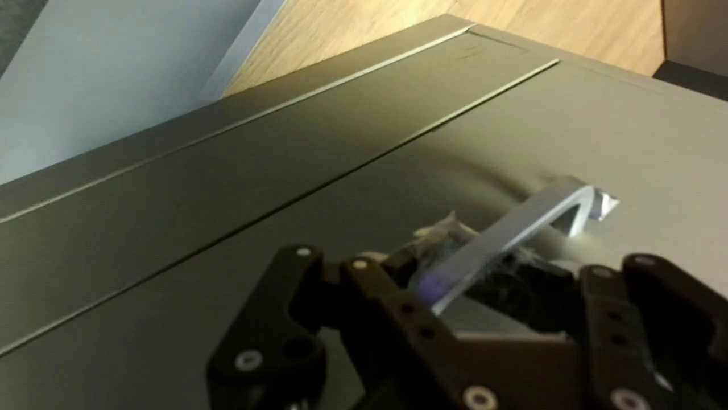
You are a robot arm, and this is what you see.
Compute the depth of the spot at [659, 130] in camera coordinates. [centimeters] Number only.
22.4
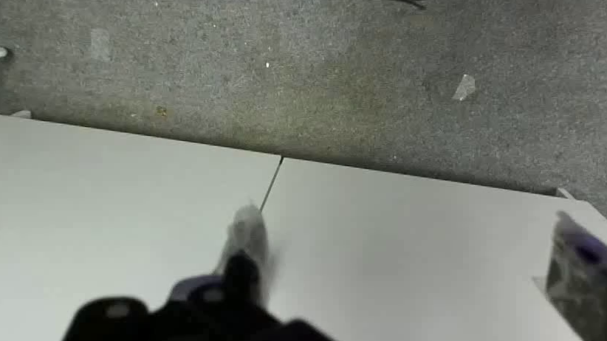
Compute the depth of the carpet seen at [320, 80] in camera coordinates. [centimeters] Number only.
107.2
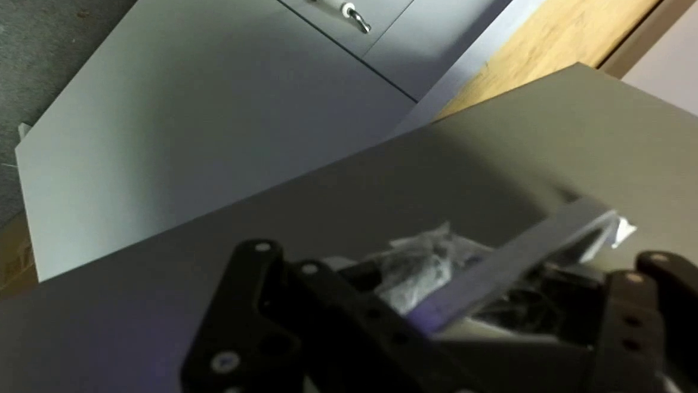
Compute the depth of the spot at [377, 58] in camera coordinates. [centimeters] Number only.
53.3
